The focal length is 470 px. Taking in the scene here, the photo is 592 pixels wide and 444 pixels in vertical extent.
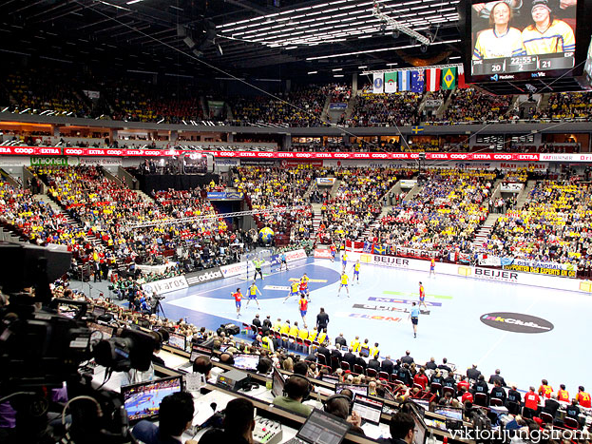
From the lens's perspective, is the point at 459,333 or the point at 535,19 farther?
the point at 459,333

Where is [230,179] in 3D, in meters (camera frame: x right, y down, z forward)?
(-6.75, -4.40, 48.20)

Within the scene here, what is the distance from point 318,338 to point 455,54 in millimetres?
36224

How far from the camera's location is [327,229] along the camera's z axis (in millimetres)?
40396

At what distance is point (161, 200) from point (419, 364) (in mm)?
28415

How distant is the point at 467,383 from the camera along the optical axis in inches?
493

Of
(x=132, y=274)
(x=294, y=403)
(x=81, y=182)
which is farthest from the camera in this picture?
(x=81, y=182)

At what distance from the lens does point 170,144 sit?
4999 centimetres

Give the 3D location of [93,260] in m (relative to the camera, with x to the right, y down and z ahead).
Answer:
(-11.38, 2.14, 26.21)

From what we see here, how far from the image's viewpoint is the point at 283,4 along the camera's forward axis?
28710 millimetres

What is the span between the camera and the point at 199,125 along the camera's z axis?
50794mm

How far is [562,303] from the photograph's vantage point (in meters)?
24.1

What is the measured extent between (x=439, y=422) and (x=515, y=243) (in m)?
28.3

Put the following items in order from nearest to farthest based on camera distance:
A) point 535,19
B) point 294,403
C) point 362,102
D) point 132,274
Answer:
point 294,403
point 535,19
point 132,274
point 362,102

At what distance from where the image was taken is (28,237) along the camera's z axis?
25375mm

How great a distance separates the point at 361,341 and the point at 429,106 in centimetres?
3783

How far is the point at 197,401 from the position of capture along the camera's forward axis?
215 inches

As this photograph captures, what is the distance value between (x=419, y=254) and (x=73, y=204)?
24.8 m

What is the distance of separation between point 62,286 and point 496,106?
41.1 metres

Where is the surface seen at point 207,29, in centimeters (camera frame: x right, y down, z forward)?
(-555, -1205, 2938)

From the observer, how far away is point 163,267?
27.9 m

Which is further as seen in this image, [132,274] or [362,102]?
[362,102]

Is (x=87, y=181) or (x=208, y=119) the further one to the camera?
(x=208, y=119)
